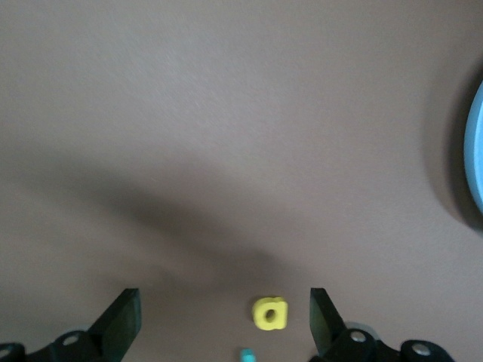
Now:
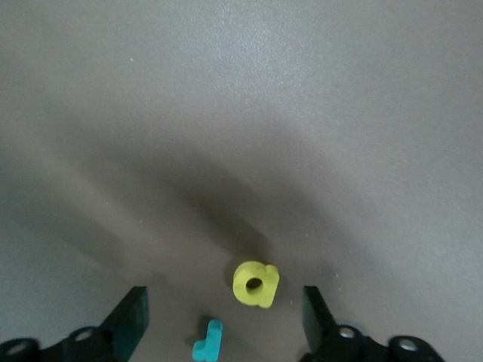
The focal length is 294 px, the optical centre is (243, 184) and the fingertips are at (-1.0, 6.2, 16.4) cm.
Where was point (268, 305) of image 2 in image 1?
[283, 326]
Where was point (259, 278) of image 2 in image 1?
[272, 308]
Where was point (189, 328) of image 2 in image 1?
[226, 359]
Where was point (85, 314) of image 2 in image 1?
out of view
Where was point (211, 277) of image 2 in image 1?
[237, 317]
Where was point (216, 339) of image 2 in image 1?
out of view
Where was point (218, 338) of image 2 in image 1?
[251, 361]
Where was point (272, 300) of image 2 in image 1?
[285, 322]
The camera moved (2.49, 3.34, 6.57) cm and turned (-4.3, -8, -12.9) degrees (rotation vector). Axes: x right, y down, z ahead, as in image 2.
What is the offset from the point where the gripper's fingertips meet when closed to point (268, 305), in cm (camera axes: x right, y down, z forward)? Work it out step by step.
In image 1: (283, 326)
Lens distortion: small
With the camera's turn undone = (283, 326) rotated by (4.3, 8, 12.9) degrees = (293, 312)
Shift in x = 293 − 268 = 25 px
Pixels from centre = 293 − 243 = 50 px
Depth = (focal length × move right − pixels from centre × move ahead) / shift = (294 × 2.49 − 50 × 6.57) / 25 = (732.06 − 328.5) / 25 = 403.56 / 25 = 16.1 cm
Right of the camera = (x − centre x) × depth / focal length = (268 − 243) × 16.1 / 294 = 1.4 cm
Down from the camera = (y − centre y) × depth / focal length = (305 − 184) × 16.1 / 294 = 6.6 cm
From the fingertips = (right, down, depth) − fingertips = (1.4, 6.6, 16.1) − (-1.0, 6.2, 16.4) = (2.4, 0.4, -0.3) cm
Between the fingers? maybe
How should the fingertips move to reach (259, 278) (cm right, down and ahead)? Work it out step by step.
In image 1: (272, 308)
Lens distortion: small
With the camera's turn undone = (272, 308) rotated by (4.3, 8, 12.9) degrees = (287, 293)
Shift in x = 287 − 259 = 28 px
Pixels from centre = 287 − 243 = 44 px
Depth = (focal length × move right − pixels from centre × move ahead) / shift = (294 × 2.49 − 44 × 6.57) / 28 = (732.06 − 289.08) / 28 = 442.98 / 28 = 15.8 cm
Right of the camera = (x − centre x) × depth / focal length = (259 − 243) × 15.8 / 294 = 0.9 cm
Down from the camera = (y − centre y) × depth / focal length = (278 − 184) × 15.8 / 294 = 5.1 cm
From the fingertips = (right, down, depth) − fingertips = (0.9, 5.1, 15.8) − (-1.0, 6.2, 16.4) = (1.9, -1.1, -0.6) cm
Between the fingers? maybe
